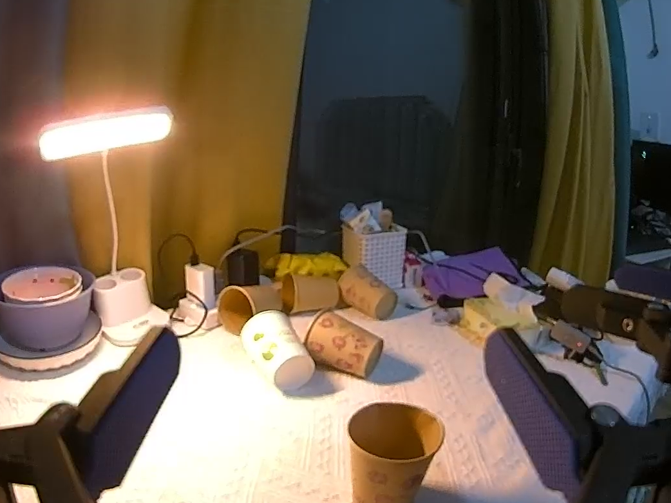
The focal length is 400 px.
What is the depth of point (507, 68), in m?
1.16
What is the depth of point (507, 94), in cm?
117.5
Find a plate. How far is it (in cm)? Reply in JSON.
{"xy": [33, 360], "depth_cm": 35.6}
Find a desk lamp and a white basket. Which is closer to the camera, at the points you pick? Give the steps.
Desk lamp: pixel (122, 303), depth ≈ 51.0 cm
White basket: pixel (380, 250), depth ≈ 71.5 cm
Depths: 51.0 < 71.5
Closer: desk lamp
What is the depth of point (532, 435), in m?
0.08
